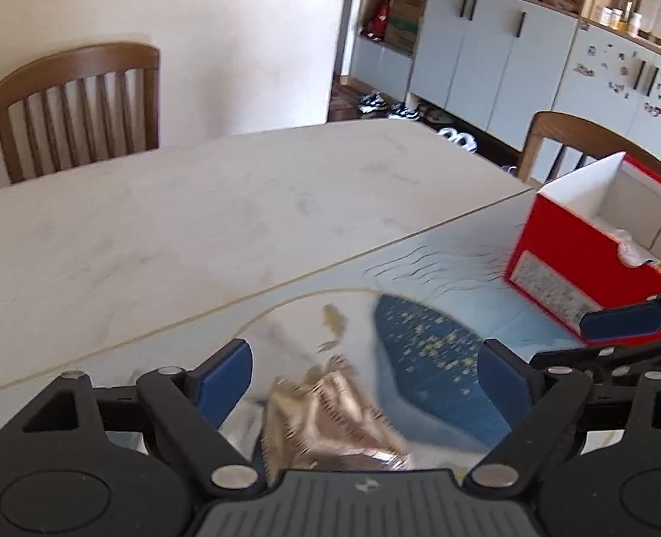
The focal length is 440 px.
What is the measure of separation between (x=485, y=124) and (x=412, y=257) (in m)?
2.11

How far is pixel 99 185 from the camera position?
1.547ft

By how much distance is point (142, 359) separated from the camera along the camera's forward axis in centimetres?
31.2

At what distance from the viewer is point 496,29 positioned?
6.460 ft

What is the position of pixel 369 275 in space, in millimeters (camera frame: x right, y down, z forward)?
(36, 6, 416)

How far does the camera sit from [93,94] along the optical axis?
37.36 inches

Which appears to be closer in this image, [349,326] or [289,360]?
[289,360]

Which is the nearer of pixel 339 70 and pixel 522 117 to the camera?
pixel 522 117

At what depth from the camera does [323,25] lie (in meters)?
1.23

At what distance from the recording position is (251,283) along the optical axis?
0.39m

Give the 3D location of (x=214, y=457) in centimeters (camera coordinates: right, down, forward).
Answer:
(-2.0, 3.2, 6.8)

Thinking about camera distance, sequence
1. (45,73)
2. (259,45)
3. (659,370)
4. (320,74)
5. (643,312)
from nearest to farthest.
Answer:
(659,370), (643,312), (45,73), (259,45), (320,74)

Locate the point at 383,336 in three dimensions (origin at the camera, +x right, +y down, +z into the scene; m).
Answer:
(0.043, 0.056, 0.361)

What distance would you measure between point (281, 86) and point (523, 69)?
4.476 ft

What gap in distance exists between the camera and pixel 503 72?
2039mm

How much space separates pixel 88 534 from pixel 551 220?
1.313 ft

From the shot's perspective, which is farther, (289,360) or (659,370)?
(289,360)

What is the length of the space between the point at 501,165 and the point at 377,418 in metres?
2.27

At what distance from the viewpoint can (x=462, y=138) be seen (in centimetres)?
240.1

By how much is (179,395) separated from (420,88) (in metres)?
2.79

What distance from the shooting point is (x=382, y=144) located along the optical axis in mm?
641

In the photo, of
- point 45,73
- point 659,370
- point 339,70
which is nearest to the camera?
point 659,370

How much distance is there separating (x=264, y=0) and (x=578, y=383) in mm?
1276
